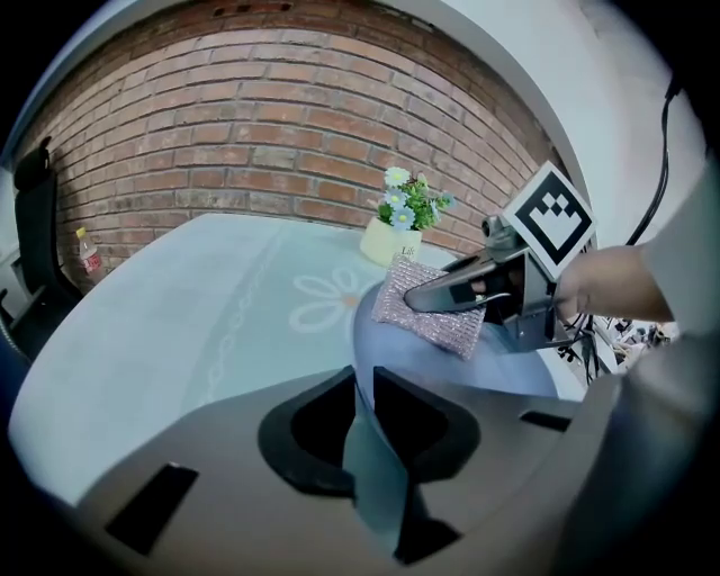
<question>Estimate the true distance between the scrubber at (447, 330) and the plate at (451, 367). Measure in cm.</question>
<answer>The distance of the scrubber at (447, 330) from the plate at (451, 367) is about 3.9 centimetres.</answer>
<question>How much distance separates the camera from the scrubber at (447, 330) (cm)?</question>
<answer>The estimated depth of the scrubber at (447, 330) from the camera is 16.6 centimetres.</answer>
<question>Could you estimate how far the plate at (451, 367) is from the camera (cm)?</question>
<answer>The camera sees the plate at (451, 367) at a depth of 14.2 centimetres.</answer>
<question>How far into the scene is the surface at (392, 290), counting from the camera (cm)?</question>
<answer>In this image, the depth of the surface at (392, 290) is roughly 19.4 centimetres.</answer>
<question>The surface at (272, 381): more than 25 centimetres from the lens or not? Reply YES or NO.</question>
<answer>NO.</answer>
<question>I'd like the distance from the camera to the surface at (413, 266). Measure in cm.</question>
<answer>The surface at (413, 266) lies at roughly 18.6 centimetres from the camera.</answer>
